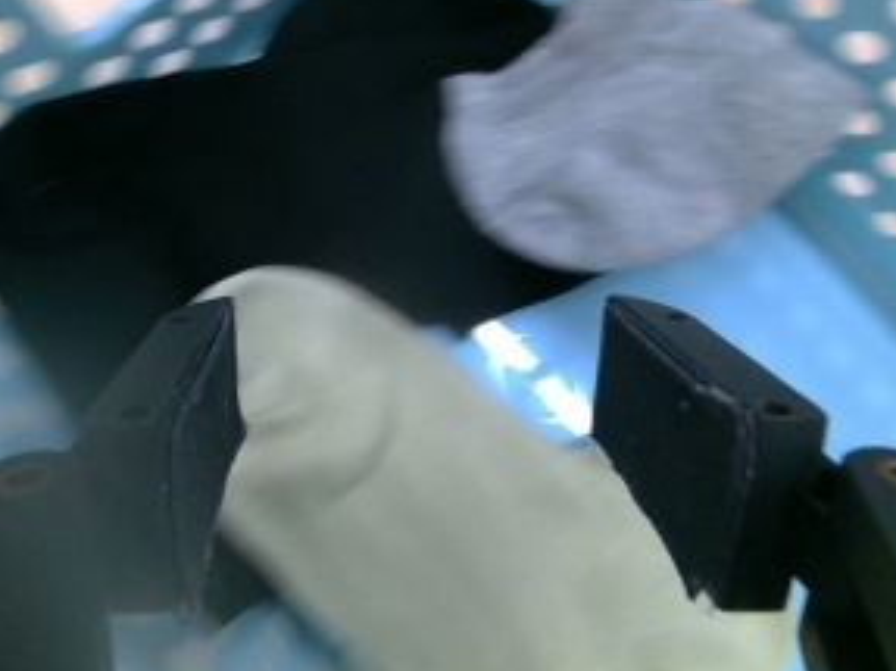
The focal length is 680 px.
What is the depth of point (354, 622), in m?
0.177
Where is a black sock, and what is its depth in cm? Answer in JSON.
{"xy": [245, 166], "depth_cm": 19.5}
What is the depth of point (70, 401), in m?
0.160
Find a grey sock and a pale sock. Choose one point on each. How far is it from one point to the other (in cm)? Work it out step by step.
Grey sock: at (635, 132), depth: about 15.8 cm
Pale sock: at (401, 525), depth: about 18.5 cm
Difference in the image plane: about 11.4 cm
Depth difference = 18.5 - 15.8 = 2.7 cm
Straight-line distance = sqrt(difference in the image plane^2 + depth difference^2) = sqrt(11.4^2 + 2.7^2) = 11.7 cm
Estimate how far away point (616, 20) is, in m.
0.162
